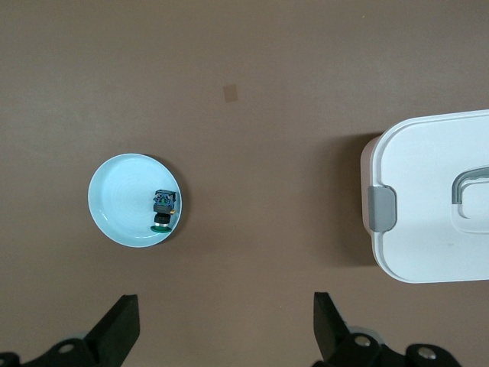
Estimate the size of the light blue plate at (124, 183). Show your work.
Physical size ≈ 18.3 cm
Edges: (134, 154), (134, 246)
Apparent size = 246 − 154 = 92 px
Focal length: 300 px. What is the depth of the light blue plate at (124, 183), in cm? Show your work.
Distance from the camera = focal length × physical size ÷ apparent size = 300 × 18.3 ÷ 92 = 59.7 cm
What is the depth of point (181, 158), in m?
0.567
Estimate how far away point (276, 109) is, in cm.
54.2
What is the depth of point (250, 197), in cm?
57.2
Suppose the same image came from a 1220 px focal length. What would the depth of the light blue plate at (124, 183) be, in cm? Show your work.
Distance from the camera = focal length × physical size ÷ apparent size = 1220 × 18.3 ÷ 92 = 242.7 cm
